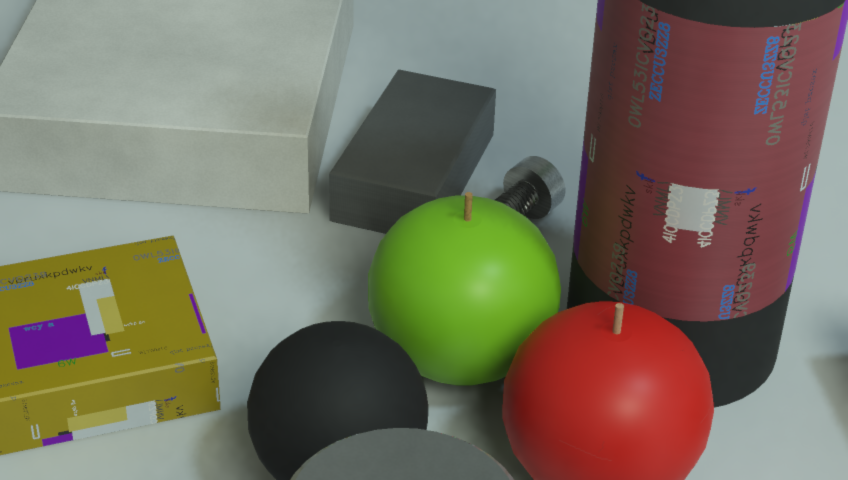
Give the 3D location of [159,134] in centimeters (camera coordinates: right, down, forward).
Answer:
(-10.1, -4.0, 62.7)

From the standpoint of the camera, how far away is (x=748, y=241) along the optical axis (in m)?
0.52

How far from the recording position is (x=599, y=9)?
0.51 m

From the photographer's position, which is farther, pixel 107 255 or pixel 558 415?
pixel 107 255

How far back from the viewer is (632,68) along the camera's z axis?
0.49 m

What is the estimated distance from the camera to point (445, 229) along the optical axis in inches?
21.29

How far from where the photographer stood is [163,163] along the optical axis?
0.64 meters

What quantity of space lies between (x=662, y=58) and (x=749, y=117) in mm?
32

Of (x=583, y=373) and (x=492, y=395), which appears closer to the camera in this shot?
(x=583, y=373)

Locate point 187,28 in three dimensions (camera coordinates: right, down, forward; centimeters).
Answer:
(-9.8, -8.7, 68.2)

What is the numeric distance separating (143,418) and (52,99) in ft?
0.51

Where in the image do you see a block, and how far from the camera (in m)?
(411,150), 0.638 m

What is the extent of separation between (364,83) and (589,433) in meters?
0.28

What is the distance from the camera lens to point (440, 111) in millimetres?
661

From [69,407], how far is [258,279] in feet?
0.34

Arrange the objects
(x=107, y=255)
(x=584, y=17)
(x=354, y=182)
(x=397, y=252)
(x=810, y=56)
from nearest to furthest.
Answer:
(x=810, y=56) < (x=397, y=252) < (x=107, y=255) < (x=354, y=182) < (x=584, y=17)

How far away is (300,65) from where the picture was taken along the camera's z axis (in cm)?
66.2

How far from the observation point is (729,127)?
0.49 metres
